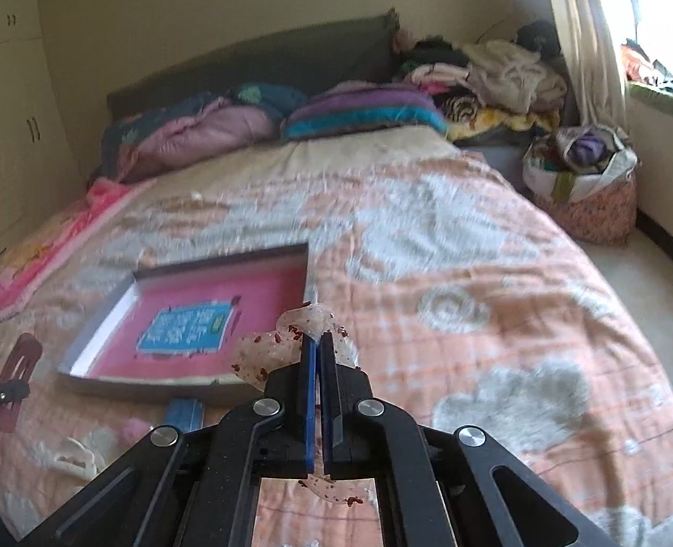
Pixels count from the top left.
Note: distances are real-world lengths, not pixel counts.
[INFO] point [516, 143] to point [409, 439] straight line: 173.8 cm.
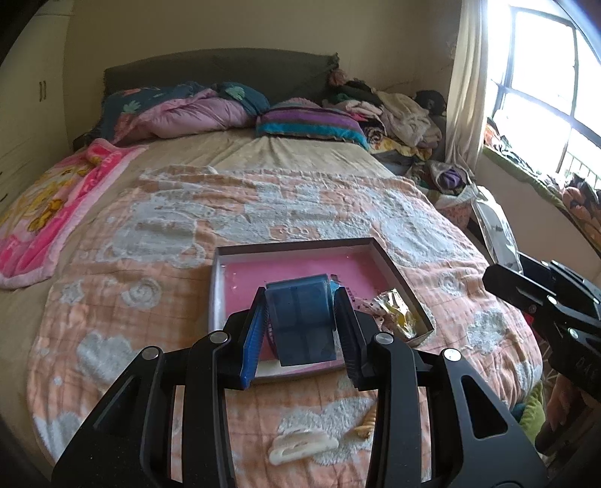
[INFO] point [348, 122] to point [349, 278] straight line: 107.0 cm.
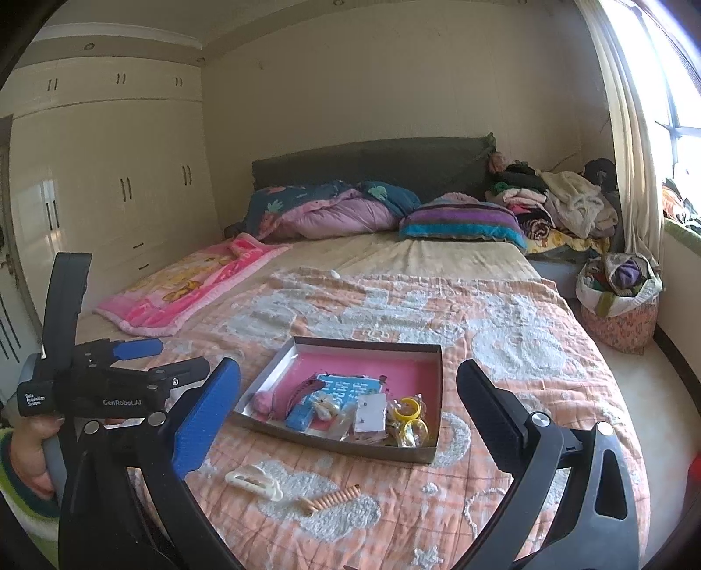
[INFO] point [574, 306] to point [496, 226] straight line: 77.3 cm.
